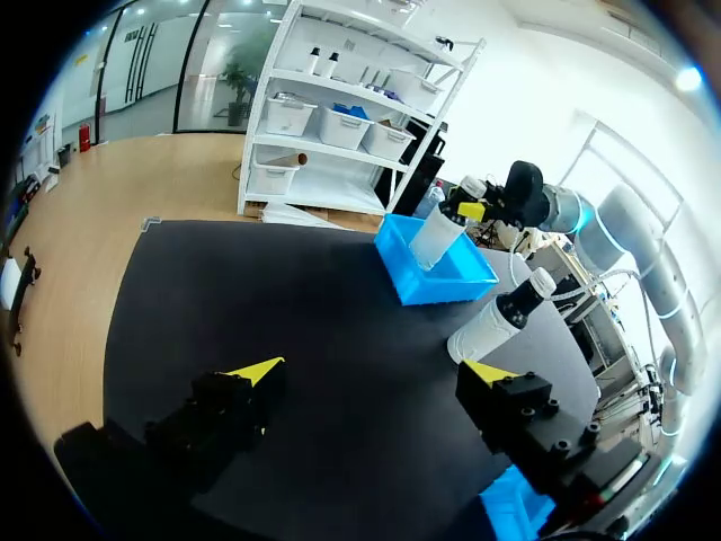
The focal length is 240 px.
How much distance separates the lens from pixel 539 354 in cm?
47.2

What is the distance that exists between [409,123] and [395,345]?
1.888 m

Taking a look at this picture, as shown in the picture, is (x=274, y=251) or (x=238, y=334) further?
(x=274, y=251)

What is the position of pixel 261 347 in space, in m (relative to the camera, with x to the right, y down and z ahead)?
(-0.132, 0.088, 0.257)

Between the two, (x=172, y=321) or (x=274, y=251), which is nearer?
(x=172, y=321)

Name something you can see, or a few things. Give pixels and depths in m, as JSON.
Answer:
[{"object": "black table", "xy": [281, 304], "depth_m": 0.308}]

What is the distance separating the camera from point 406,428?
25.4 centimetres

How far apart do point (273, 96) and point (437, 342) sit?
1.713 metres

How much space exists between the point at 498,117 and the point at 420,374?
263.6cm

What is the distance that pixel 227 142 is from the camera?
2.063 metres

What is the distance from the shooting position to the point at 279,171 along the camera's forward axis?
4.304 ft

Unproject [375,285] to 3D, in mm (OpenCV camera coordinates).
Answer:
(8, 18, 407)

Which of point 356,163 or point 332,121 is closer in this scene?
point 332,121

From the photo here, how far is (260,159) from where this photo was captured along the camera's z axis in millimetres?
1289

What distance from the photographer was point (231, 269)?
30.7 cm

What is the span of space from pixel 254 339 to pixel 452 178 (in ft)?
8.445

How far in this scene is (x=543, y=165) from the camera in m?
2.263

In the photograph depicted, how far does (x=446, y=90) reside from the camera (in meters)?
1.430
